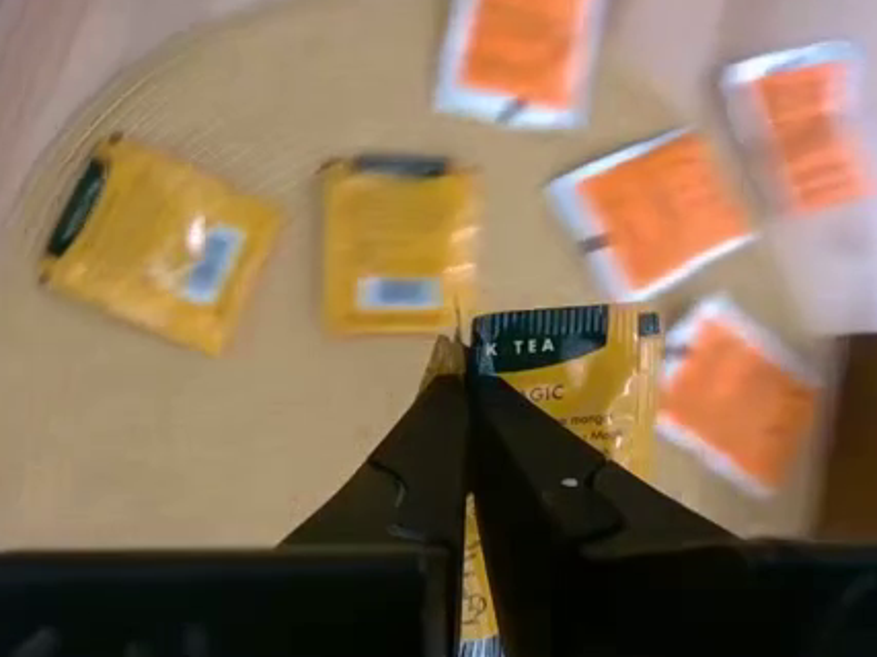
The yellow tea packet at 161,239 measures 76mm across.
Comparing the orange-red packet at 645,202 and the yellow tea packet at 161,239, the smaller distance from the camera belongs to the yellow tea packet.
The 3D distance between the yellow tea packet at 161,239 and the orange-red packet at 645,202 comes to 212mm.
